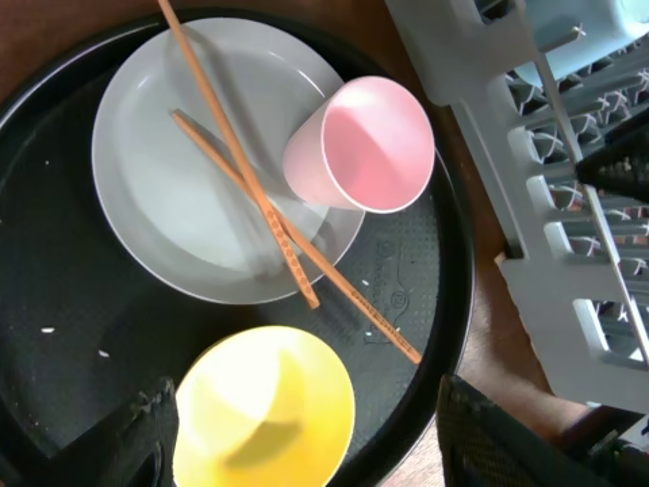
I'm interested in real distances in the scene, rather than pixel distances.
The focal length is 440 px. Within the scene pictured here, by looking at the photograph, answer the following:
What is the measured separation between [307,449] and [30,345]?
0.19 m

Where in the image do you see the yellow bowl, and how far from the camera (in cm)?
(271, 407), 31.3 cm

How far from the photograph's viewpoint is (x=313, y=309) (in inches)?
12.92

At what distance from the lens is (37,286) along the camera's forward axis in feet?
0.84

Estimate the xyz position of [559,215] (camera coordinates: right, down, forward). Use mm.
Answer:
(171, -20, 325)

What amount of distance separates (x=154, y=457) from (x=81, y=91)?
25.6cm

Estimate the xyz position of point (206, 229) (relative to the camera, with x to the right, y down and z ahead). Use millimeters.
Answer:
(-80, -9, 293)

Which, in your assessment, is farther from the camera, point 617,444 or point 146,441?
point 617,444

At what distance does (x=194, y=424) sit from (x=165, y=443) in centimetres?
22.2

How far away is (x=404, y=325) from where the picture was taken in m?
0.36

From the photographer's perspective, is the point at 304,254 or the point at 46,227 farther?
the point at 304,254

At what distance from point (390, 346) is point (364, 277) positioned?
6.1 centimetres

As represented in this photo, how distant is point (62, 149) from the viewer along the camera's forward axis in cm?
26.1

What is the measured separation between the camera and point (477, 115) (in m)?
0.34

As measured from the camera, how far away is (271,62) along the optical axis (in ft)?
1.00

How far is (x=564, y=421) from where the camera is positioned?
44.0cm

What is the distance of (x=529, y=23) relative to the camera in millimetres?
283
